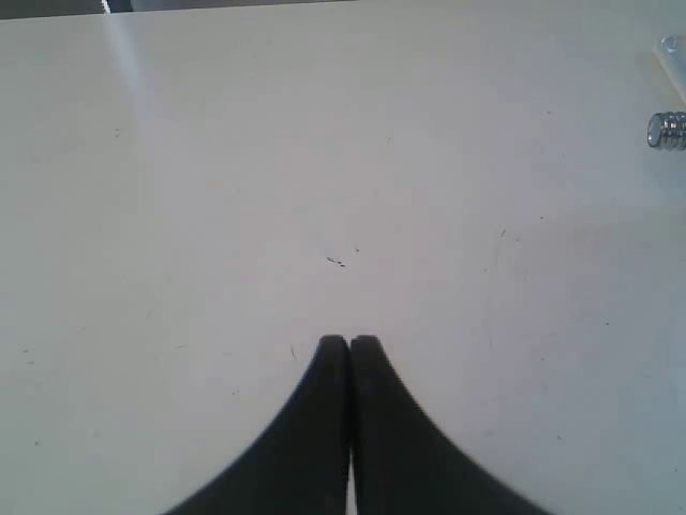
What is the distance between the camera and the point at <478, 227>? (Unit: millimetres)
331 mm
Camera distance of the point at <236, 182>? (Unit: millimetres)
382 mm
Tell me the distance from the viewpoint to the point at <604, 164>. (Unit: millimetres)
374 mm
Of the two, the point at <194, 233> and the point at <69, 489>, which is closest to the camera?
the point at <69, 489>
How far back from the lens is the point at <130, 216>? (Unit: millimetres)
359 mm
How far off is the point at <363, 365> from whoever took this picture? (Unit: millimetres)
100 mm
Between the point at <69, 489> and the point at <478, 227>, how far is it? (Unit: millimetres)
253 mm
